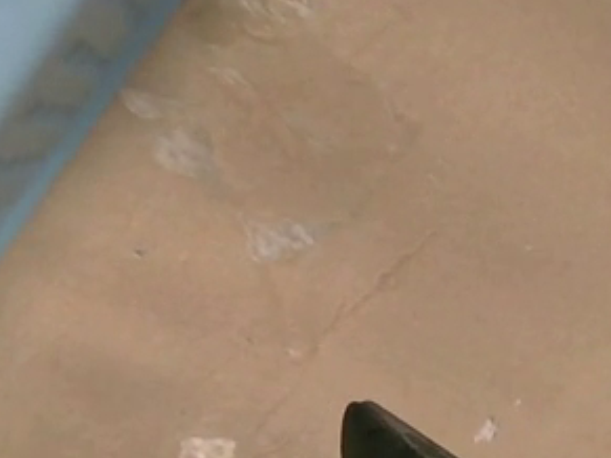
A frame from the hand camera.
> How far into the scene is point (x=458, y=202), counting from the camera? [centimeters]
The estimated depth of point (x=458, y=202) from the camera is 24.3 cm.
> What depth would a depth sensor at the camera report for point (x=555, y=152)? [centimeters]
The depth of point (x=555, y=152) is 24.6 cm.
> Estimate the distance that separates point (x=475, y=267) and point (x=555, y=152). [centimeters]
A string stretched from point (x=475, y=267) to point (x=555, y=152) would measure 3.9 cm.
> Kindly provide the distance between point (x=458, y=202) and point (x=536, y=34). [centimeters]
Taking depth into account, point (x=458, y=202) and point (x=536, y=34) are 5.0 cm apart.
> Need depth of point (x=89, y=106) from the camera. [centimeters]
In this image, the depth of point (x=89, y=106) is roughly 21.9 cm.
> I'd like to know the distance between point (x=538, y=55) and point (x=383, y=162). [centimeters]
Straight-line distance, point (x=538, y=55) to point (x=383, y=162): 5.1 cm.
